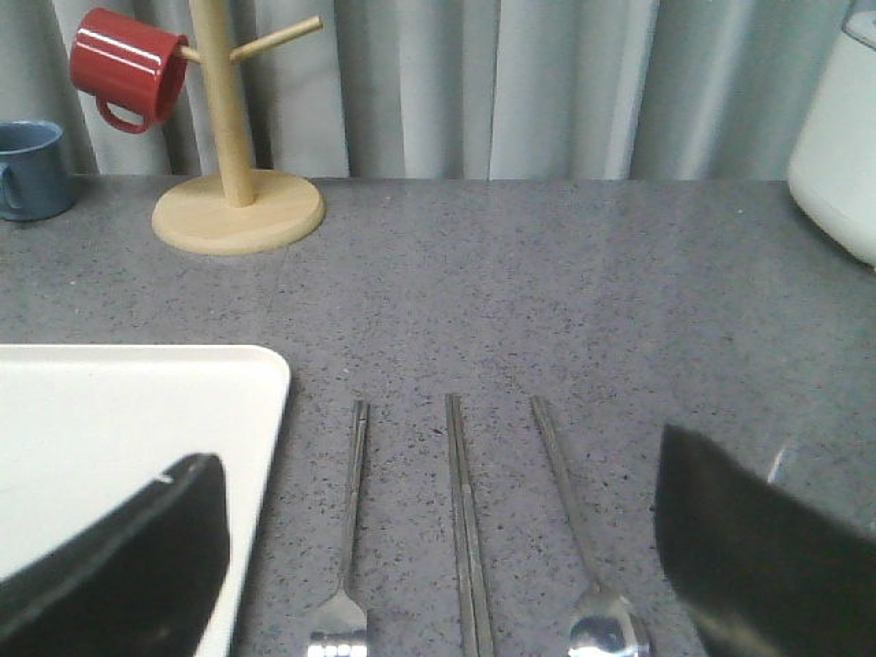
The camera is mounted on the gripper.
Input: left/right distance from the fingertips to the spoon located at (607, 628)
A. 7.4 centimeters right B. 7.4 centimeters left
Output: A. 7.4 centimeters right
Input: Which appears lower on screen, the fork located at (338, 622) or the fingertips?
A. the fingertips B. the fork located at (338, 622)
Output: B. the fork located at (338, 622)
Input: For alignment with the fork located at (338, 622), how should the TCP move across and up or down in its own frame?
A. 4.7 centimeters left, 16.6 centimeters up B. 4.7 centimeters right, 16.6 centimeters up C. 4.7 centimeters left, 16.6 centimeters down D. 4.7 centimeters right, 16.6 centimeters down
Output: C. 4.7 centimeters left, 16.6 centimeters down
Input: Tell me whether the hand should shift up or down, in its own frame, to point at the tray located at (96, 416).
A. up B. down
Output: B. down
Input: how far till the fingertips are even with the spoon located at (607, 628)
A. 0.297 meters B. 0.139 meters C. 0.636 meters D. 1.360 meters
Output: B. 0.139 meters
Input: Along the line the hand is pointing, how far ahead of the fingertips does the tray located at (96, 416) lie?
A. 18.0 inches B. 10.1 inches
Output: B. 10.1 inches
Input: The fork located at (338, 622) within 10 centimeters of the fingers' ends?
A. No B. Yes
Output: A. No
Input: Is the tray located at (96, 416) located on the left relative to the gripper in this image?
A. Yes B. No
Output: A. Yes
